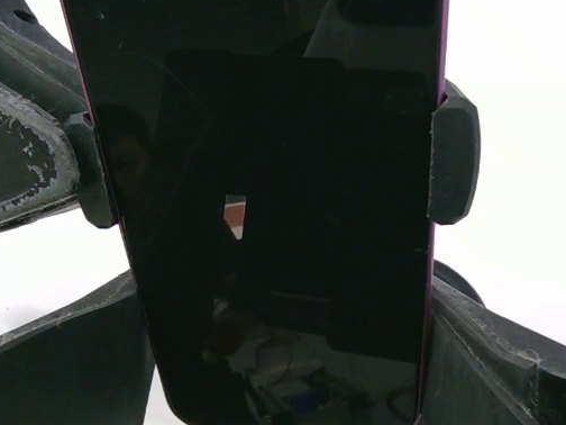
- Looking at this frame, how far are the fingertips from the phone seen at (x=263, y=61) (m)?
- 0.078 metres
